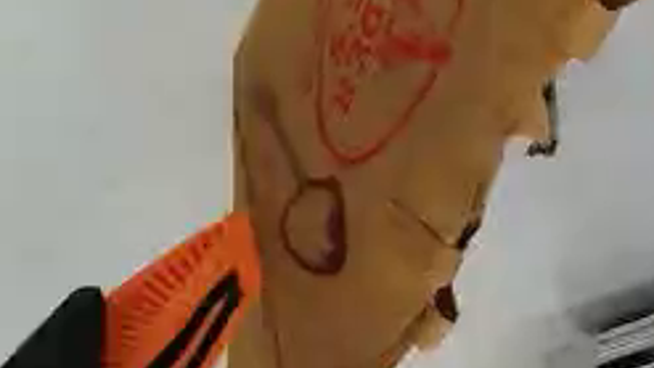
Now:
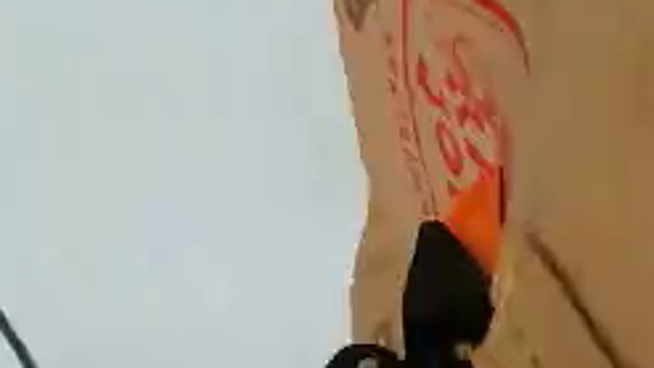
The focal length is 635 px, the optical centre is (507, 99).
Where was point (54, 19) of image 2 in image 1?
[5, 187]
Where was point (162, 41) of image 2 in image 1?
[127, 172]
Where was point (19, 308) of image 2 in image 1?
out of view
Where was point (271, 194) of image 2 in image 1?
hidden
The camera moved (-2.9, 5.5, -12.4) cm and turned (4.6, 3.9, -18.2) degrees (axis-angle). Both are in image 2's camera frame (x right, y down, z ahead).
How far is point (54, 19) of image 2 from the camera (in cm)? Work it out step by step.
Same point in image 1: (5, 187)
Lens distortion: small
Without the rotation = (5, 187) rotated by (-4.6, -3.9, 18.2) degrees = (-82, 66)
Shift in x = -82 - 54 = -136 px
Pixels from centre = -82 - 507 = -589 px
Depth = (focal length * move right - pixels from centre * move ahead) / shift = (635 * (-2.9) - (-589) * (-12.4)) / (-136) = (-1841.5 - 7303.6) / (-136) = -9145.1 / (-136) = 67.2 cm
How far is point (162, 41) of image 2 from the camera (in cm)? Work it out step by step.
Same point in image 1: (127, 172)
Lens distortion: small
Without the rotation = (127, 172) rotated by (-4.6, -3.9, 18.2) degrees = (52, 91)
Shift in x = 52 - 162 = -110 px
Pixels from centre = 52 - 507 = -455 px
Depth = (focal length * move right - pixels from centre * move ahead) / shift = (635 * (-2.9) - (-455) * (-12.4)) / (-110) = (-1841.5 - 5642) / (-110) = -7483.5 / (-110) = 68.0 cm
